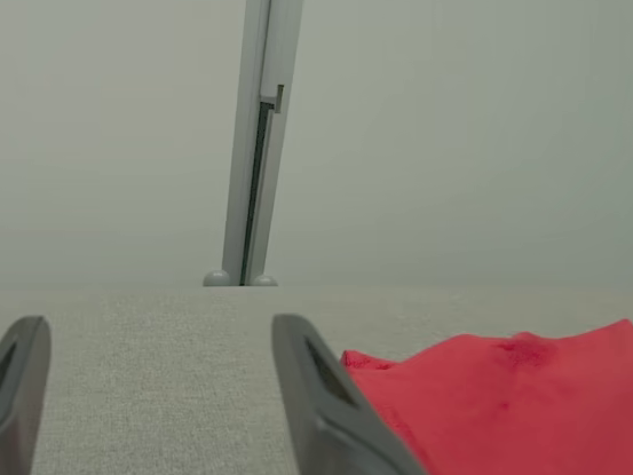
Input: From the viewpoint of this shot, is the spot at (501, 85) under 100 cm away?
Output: Yes
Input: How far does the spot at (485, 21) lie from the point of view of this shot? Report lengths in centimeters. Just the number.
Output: 80.1
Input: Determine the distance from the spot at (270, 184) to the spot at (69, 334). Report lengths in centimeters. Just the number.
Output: 46.5
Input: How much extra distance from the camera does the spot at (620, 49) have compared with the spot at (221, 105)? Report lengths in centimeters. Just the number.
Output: 13.1
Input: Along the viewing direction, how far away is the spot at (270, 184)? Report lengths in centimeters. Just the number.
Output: 79.3
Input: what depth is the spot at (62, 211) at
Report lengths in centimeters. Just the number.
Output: 71.7
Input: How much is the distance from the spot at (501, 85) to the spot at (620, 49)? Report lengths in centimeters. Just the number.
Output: 16.6
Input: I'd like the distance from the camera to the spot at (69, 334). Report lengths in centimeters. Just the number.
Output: 36.2
